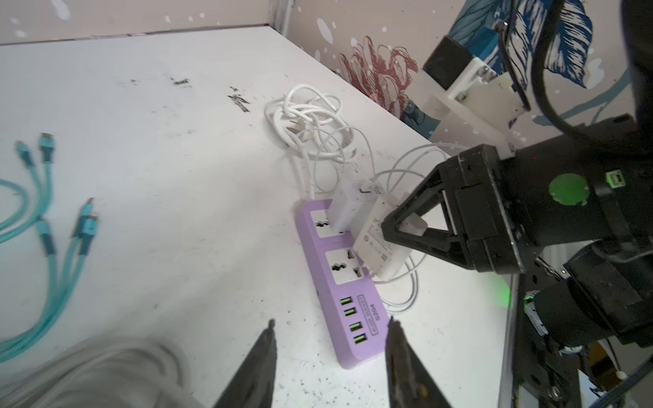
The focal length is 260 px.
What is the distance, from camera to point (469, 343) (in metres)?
0.298

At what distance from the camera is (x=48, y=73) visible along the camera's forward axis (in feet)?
1.091

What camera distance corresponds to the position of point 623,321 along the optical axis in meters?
0.246

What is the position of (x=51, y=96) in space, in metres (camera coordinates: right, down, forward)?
(-0.333, -0.122, 0.313)

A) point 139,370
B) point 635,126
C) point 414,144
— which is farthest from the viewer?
point 414,144

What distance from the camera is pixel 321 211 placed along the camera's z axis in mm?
304

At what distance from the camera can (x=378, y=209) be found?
9.26 inches

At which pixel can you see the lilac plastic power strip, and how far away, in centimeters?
(355, 348), 22.8 centimeters

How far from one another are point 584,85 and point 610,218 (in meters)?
0.487

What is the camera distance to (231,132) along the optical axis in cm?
37.7

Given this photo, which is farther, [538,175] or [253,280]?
[253,280]

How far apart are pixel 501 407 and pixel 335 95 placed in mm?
499

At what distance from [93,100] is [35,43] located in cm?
13.9

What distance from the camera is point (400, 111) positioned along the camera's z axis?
639mm

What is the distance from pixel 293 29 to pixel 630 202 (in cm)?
78.0

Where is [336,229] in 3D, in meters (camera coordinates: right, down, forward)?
(0.011, 0.026, 0.291)

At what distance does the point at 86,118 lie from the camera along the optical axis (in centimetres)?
31.1

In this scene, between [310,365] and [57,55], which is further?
[57,55]
